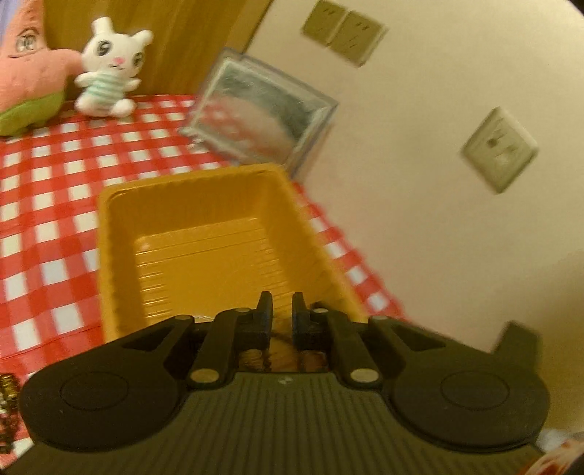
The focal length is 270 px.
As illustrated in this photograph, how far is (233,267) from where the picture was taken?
0.983 ft

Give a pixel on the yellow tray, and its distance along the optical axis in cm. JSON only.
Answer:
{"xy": [110, 255], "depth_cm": 20.1}

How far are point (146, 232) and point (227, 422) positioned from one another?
0.908ft

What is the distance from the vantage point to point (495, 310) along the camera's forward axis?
29.8cm

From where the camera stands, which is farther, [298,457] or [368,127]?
[368,127]

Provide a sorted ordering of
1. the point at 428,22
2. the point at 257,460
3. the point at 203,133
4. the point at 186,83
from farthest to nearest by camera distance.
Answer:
the point at 186,83, the point at 203,133, the point at 428,22, the point at 257,460

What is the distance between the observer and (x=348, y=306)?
0.776ft

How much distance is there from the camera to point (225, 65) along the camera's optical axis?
37.7 cm

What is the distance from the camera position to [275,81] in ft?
1.262

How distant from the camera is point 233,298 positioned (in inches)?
11.01

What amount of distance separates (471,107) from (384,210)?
0.696 ft

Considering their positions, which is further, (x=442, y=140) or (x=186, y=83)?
(x=186, y=83)

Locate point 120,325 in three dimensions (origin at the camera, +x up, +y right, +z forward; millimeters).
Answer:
(-72, -128, 174)

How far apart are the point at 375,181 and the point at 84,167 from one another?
0.441 meters

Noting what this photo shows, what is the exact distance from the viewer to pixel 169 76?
484 millimetres

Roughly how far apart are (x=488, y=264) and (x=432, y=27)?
35.4 cm

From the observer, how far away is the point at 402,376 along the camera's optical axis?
5.6 centimetres

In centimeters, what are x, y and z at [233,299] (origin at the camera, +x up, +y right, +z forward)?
(-7.2, -5.5, 27.9)
